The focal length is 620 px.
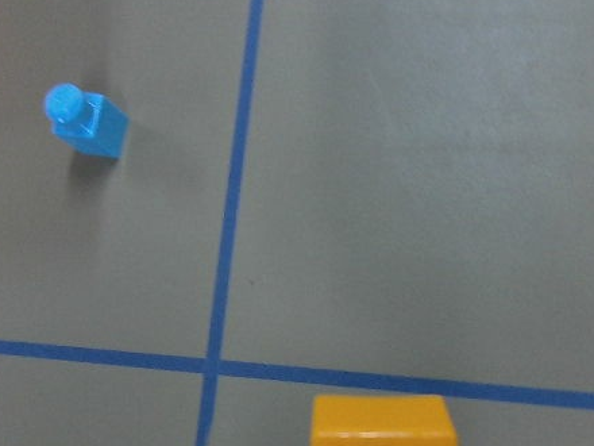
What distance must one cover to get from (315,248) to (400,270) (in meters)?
0.058

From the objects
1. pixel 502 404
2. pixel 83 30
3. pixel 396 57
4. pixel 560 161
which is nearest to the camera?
pixel 502 404

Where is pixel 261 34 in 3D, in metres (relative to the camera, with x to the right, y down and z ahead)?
(-0.025, -0.136, 0.462)

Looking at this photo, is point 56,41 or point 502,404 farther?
point 56,41

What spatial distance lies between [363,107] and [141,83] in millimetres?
167

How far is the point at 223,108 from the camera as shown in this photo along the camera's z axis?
453mm

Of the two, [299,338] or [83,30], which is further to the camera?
[83,30]

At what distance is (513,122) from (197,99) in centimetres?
22.0

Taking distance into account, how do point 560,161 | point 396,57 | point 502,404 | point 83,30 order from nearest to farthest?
point 502,404 → point 560,161 → point 396,57 → point 83,30

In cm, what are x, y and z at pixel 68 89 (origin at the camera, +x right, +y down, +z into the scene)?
(-14.8, -8.6, 42.0)

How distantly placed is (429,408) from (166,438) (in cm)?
28.8

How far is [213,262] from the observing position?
42.4 centimetres

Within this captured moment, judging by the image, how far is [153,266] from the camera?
433 millimetres

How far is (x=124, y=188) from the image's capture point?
45.3 centimetres

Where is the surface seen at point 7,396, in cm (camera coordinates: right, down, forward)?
(-19.8, 11.9, 43.1)

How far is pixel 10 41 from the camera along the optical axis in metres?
0.506

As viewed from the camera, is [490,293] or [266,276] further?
[266,276]

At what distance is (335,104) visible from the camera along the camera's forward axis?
1.428 feet

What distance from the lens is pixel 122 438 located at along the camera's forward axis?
1.333ft

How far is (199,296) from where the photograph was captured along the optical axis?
0.420 meters

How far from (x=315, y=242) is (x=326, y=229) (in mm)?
11

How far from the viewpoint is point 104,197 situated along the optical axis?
1.491 ft

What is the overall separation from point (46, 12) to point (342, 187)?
277 millimetres
